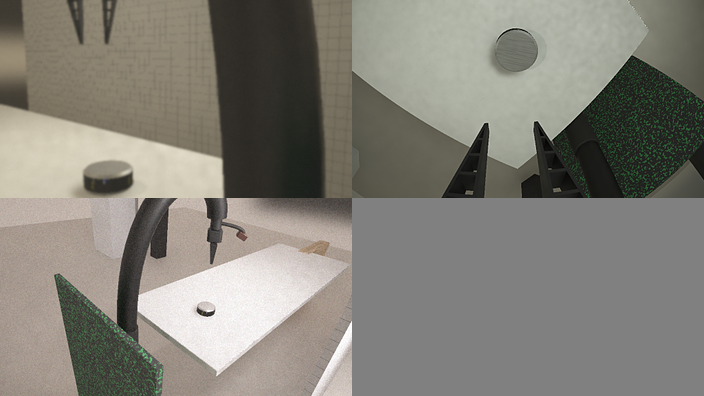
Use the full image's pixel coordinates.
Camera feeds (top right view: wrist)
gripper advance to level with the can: 20.9 cm
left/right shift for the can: right by 1.4 cm
